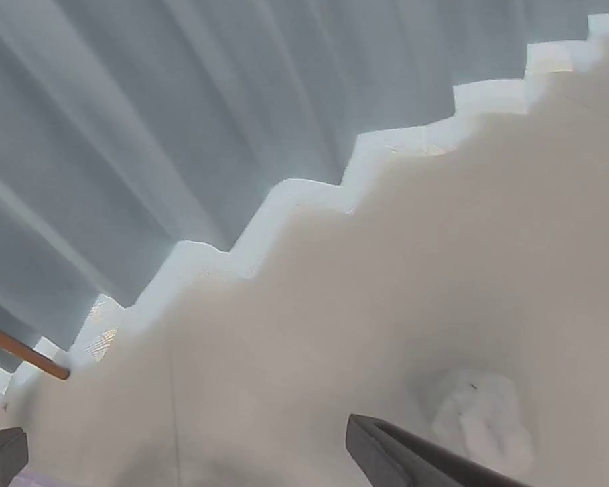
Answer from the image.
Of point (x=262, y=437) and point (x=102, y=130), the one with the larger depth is point (x=102, y=130).
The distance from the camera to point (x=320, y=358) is 38.9 cm.
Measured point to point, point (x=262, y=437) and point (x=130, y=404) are 22.8 cm apart.
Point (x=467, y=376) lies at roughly 31.6 cm from the camera.
